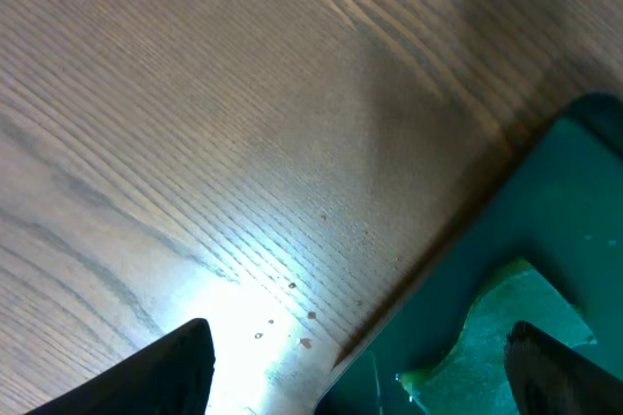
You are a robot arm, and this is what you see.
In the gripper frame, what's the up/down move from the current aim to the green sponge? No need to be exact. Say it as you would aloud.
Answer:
One hundred thirty-four millimetres down.
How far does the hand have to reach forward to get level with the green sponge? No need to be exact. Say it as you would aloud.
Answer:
Ninety-one millimetres.
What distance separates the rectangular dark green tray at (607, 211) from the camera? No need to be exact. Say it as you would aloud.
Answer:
Two hundred fifty-seven millimetres.
